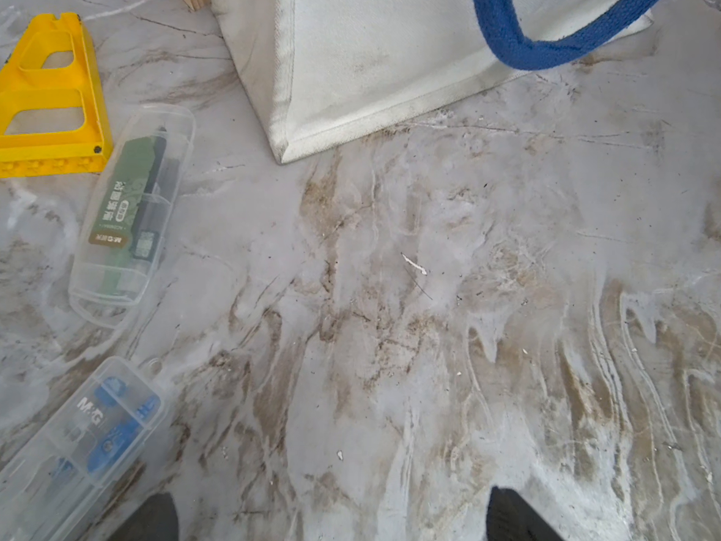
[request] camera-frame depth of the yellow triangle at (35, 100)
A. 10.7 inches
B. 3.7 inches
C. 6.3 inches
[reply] A. 10.7 inches
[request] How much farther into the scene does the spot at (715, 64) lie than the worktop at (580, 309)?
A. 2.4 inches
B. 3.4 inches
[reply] B. 3.4 inches
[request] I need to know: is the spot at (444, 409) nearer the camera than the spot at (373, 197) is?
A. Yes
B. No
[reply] A. Yes
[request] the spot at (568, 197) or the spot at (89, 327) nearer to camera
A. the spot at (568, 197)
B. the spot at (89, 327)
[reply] B. the spot at (89, 327)
